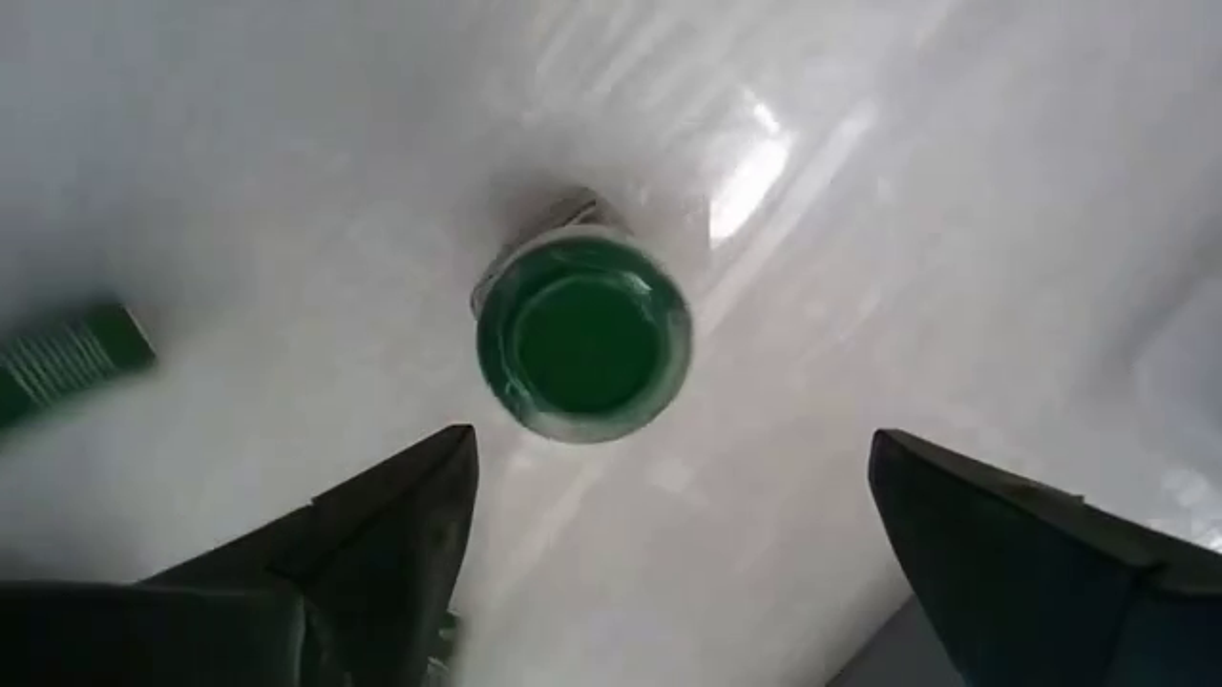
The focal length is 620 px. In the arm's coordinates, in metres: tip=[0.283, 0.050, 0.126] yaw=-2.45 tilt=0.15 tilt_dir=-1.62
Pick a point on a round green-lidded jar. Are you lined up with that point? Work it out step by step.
Round green-lidded jar: at (583, 336)
Where the gripper would land: (612, 310)
Gap right in the picture ≈ -0.016 m
Gap up in the picture ≈ 0.014 m, after correcting for the viewing angle (in raw pixels, the point is below the landing spot)
Picture right, in the arm's axes = (cos(yaw), sin(yaw)) = (cos(-2.45), sin(-2.45)) = (-0.770, -0.638)
Picture up, in the arm's axes = (-sin(yaw), cos(yaw)) = (0.638, -0.770)
Move = gap right × picture right + gap up × picture up = -0.016 × (-0.770, -0.638) + 0.014 × (0.638, -0.770) = (0.021, -0.001) m
Goal = tip + move = (0.283, 0.050) + (0.021, -0.001) = (0.304, 0.049) m
Distance to move = √(0.021² + (-0.001)²) = 0.021 m
Lined up (within 0.02 m)? 0.021 ≥ 0.02, so no
